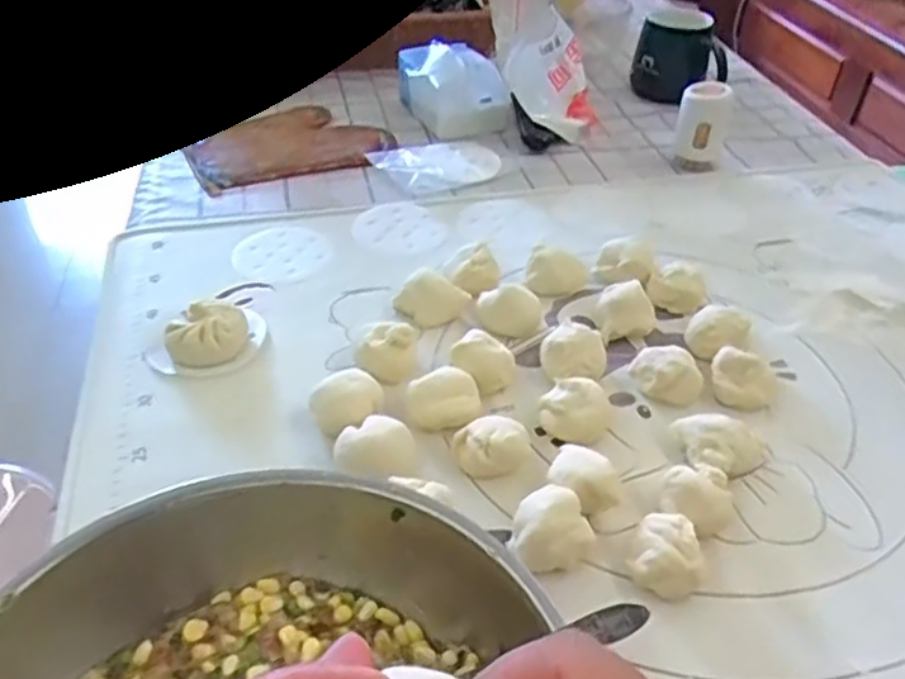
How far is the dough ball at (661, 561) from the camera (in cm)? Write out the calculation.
Opposite edges: (666, 512), (666, 599)
True size ≈ 4.9 cm
Size in the image = 599 − 512 = 87 px
Focal length ≈ 770 px
Distance from the camera = focal length × true size / size in the image = 770 × 4.9 / 87 = 43.4 cm
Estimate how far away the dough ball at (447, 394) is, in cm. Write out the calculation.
Opposite edges: (403, 398), (480, 398)
True size ≈ 5.2 cm
Size in the image = 480 − 403 = 77 px
Distance from the camera = focal length × true size / size in the image = 770 × 5.2 / 77 = 52.0 cm
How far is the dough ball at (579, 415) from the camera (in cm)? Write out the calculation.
Opposite edges: (537, 410), (611, 410)
True size ≈ 5.0 cm
Size in the image = 611 − 537 = 74 px
Distance from the camera = focal length × true size / size in the image = 770 × 5.0 / 74 = 52.0 cm
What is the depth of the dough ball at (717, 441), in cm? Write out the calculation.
Opposite edges: (669, 427), (765, 458)
True size ≈ 6.6 cm
Size in the image = √((765 − 669)² + (458 − 427)²) = 101 px
Distance from the camera = focal length × true size / size in the image = 770 × 6.6 / 101 = 50.3 cm
